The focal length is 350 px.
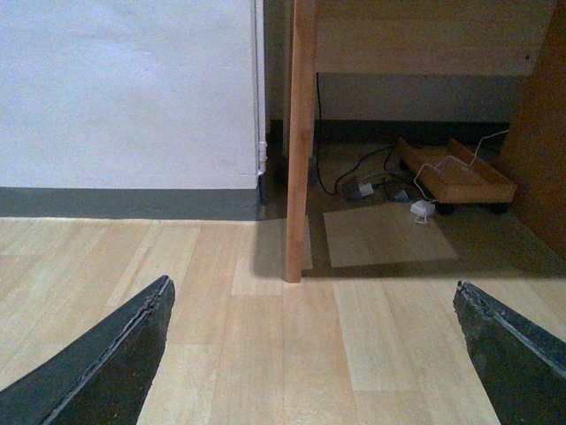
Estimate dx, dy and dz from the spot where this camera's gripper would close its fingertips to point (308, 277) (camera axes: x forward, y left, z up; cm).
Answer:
(75.5, -5.3, -12.4)

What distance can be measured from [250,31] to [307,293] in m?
0.62

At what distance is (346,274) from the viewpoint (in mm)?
870

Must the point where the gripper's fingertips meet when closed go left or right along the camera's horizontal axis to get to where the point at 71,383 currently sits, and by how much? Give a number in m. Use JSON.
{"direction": "left", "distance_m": 0.046}

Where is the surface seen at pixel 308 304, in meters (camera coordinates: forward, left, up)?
(0.785, -0.057, -0.192)

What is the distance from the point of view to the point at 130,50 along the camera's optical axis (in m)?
0.82

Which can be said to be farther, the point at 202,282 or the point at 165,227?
the point at 165,227

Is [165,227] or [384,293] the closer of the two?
[384,293]

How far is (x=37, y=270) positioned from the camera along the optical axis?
2.881 feet

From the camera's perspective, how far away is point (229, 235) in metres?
1.01

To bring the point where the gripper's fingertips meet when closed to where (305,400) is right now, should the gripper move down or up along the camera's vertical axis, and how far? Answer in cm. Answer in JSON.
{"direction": "down", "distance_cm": 28.8}

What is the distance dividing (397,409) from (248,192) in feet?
2.18

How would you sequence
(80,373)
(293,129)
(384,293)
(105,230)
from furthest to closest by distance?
(105,230), (384,293), (293,129), (80,373)

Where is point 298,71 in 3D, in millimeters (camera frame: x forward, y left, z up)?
(609, -27, 253)

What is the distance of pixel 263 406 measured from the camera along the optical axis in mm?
586

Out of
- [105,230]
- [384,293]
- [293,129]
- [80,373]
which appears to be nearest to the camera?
[80,373]

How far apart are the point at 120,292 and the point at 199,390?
13.34 inches

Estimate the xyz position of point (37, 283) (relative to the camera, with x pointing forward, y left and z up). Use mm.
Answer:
(837, 586, -158)

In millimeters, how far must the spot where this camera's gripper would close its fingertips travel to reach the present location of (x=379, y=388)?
603

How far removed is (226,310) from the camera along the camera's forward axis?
0.77m

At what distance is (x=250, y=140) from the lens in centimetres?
94.2

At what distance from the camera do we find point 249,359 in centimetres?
66.6

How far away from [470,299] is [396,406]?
0.59m

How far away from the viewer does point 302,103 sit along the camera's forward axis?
62.4cm

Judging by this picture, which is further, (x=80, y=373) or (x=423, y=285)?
(x=423, y=285)

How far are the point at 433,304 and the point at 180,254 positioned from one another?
634 millimetres

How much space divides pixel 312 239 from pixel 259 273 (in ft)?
0.64
